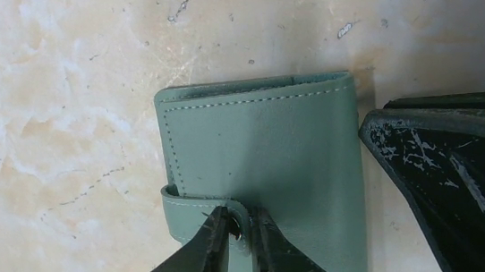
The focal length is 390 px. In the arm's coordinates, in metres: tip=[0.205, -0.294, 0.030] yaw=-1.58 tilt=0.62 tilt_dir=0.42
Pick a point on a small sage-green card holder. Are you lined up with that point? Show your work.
Small sage-green card holder: pixel (260, 143)
Going straight down, the gripper lands at: (239, 216)
Error right in the picture ~ 0.008 m
Error up in the picture ~ 0.029 m
Picture right, in the arm's axes = (cos(yaw), sin(yaw)) = (cos(-1.58), sin(-1.58)) = (-0.009, -1.000)
Picture up, in the arm's axes = (-sin(yaw), cos(yaw)) = (1.000, -0.009)
Move = error right * picture right + error up * picture up = 0.008 * (-0.009, -1.000) + 0.029 * (1.000, -0.009) = (0.029, -0.008) m
Target = tip + move = (0.205, -0.294) + (0.029, -0.008) = (0.234, -0.302) m
Length of the move = sqrt(0.029**2 + (-0.008)**2) = 0.030 m
Lined up (within 0.02 m)? 0.030 >= 0.02, so no
